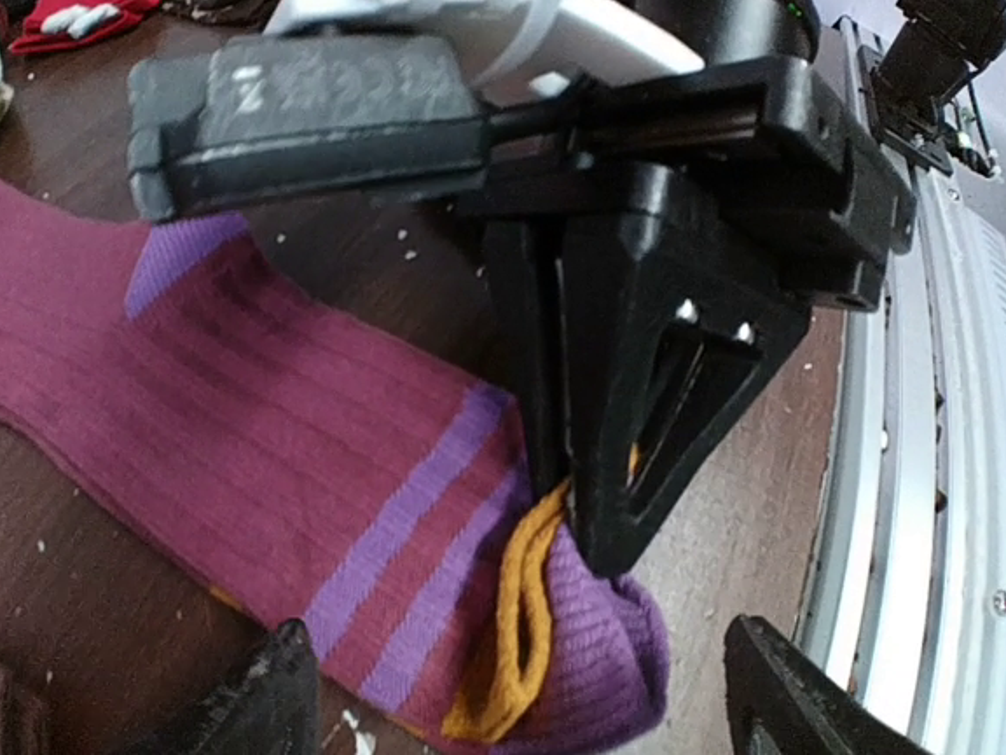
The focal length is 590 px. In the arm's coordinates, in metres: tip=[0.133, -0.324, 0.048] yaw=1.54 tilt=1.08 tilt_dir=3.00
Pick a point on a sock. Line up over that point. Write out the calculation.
Sock: pixel (323, 471)
Spot straight below the gripper: (510, 660)
Error right in the image ~ -0.044 m
Error up in the image ~ 0.045 m
Image right, in the arm's axes = (cos(yaw), sin(yaw)) = (cos(1.54), sin(1.54)) = (0.031, 1.000)
Image up, in the arm's axes = (-sin(yaw), cos(yaw)) = (-1.000, 0.031)
Move = error right * image right + error up * image up = -0.044 * (0.031, 1.000) + 0.045 * (-1.000, 0.031) = (-0.046, -0.043) m
New position = tip + move = (0.133, -0.324) + (-0.046, -0.043) = (0.087, -0.367) m
Distance to move = sqrt((-0.046)**2 + (-0.043)**2) = 0.063 m
Lined up before moving (within 0.02 m)? 0.063 >= 0.02, so no
